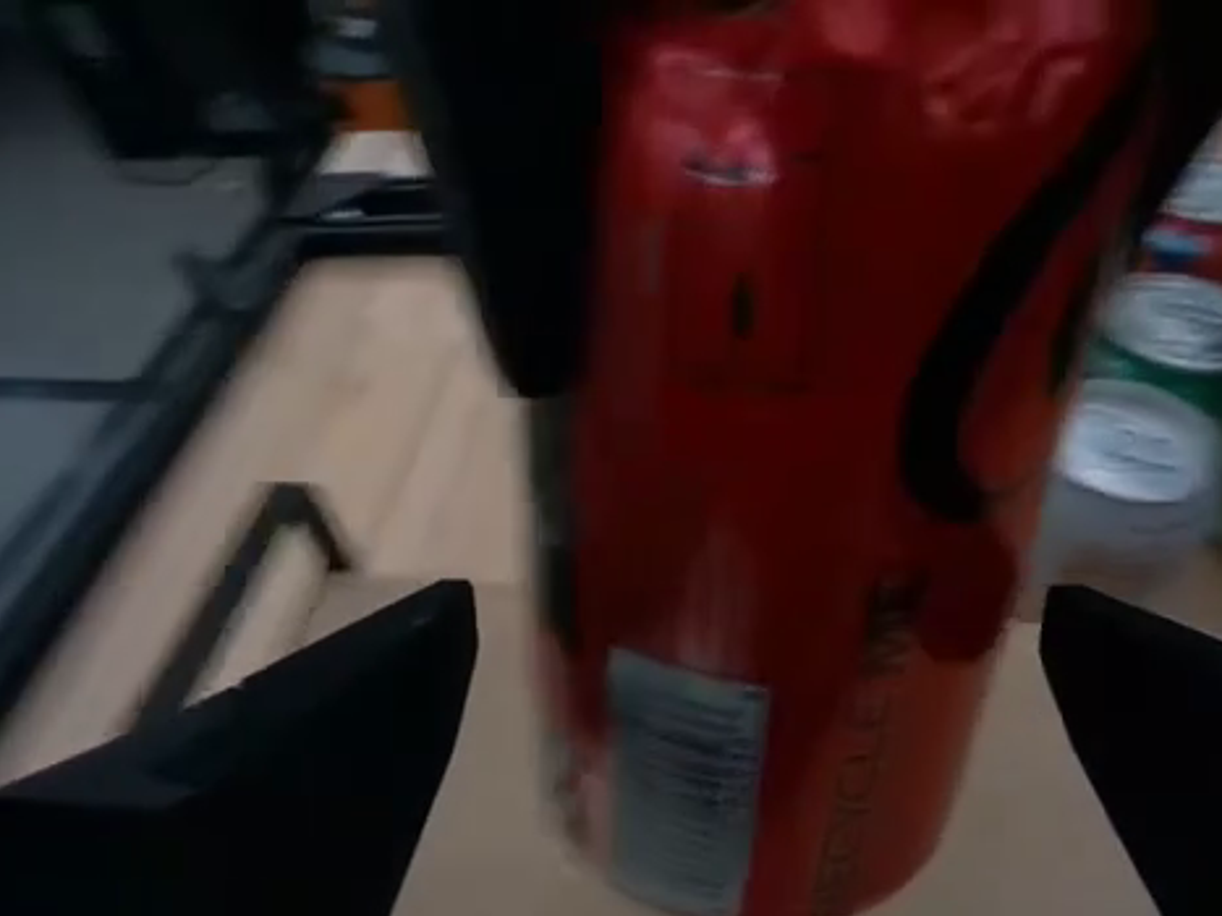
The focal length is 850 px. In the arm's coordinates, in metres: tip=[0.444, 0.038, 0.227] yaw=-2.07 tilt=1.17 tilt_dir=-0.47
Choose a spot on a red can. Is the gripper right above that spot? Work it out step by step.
Red can: pixel (862, 210)
Spot straight below the gripper: (769, 628)
Error right in the picture: about 0.009 m
Error up in the picture: about -0.001 m
Picture right, in the arm's axes = (cos(yaw), sin(yaw)) = (cos(-2.07), sin(-2.07)) = (-0.479, -0.878)
Picture up, in the arm's axes = (-sin(yaw), cos(yaw)) = (0.878, -0.479)
Move = error right * picture right + error up * picture up = 0.009 * (-0.479, -0.878) + (-0.001) * (0.878, -0.479) = (-0.005, -0.007) m
Target = tip + move = (0.444, 0.038) + (-0.005, -0.007) = (0.439, 0.031) m
Distance to move = sqrt((-0.005)^2 + (-0.007)^2) = 0.009 m
Lined up (within 0.02 m)? 0.009 < 0.02, so yes
